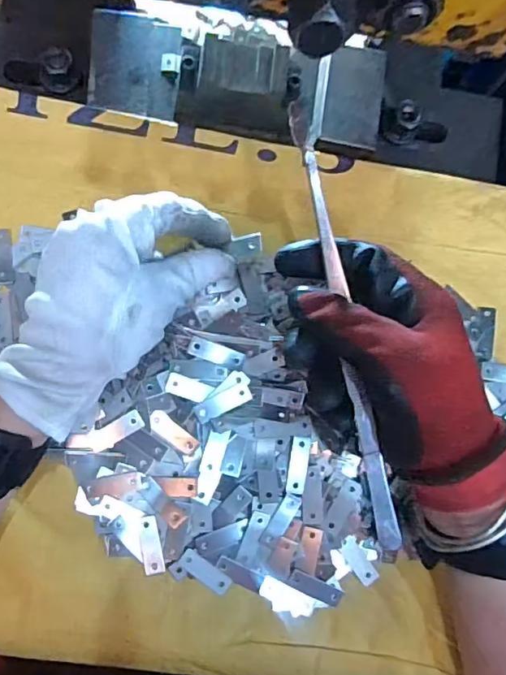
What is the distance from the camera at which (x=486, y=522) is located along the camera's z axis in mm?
264

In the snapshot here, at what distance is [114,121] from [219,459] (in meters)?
0.225

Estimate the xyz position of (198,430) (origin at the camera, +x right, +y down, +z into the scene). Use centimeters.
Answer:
(-3.6, 5.8, 30.9)

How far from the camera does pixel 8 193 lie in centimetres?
32.1

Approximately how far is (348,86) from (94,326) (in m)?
0.259

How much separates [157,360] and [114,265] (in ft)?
0.280

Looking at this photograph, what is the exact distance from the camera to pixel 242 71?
34.8cm

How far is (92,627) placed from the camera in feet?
0.901

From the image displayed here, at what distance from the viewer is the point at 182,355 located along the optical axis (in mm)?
314

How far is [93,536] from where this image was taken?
0.288 meters

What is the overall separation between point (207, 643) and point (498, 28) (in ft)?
1.066

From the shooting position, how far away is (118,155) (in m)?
0.343

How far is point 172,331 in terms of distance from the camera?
319 millimetres

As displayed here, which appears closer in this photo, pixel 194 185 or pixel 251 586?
pixel 251 586

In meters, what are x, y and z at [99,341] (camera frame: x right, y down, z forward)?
(-0.073, 0.003, 0.230)

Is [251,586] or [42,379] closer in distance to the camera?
[42,379]

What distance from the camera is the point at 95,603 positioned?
0.276m

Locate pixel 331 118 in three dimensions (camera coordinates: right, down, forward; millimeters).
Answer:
(46, -141, 378)

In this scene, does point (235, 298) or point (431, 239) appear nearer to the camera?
point (235, 298)

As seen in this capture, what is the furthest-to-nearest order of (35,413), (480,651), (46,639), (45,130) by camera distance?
(45,130) → (480,651) → (46,639) → (35,413)

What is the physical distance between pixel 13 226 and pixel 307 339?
0.654 ft

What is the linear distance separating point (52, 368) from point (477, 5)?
8.54 inches

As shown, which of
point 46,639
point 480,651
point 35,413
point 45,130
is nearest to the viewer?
point 35,413
